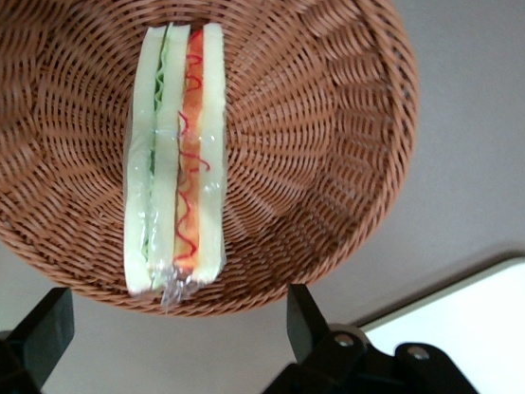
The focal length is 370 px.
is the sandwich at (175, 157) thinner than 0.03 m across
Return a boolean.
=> false
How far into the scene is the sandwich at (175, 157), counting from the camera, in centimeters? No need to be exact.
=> I'd say 20 cm.
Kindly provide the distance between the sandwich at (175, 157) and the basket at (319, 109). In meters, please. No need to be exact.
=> Somewhere around 0.12 m.
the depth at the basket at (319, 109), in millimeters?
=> 264 mm from the camera.
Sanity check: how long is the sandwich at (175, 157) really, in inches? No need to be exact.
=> 6 in end to end.
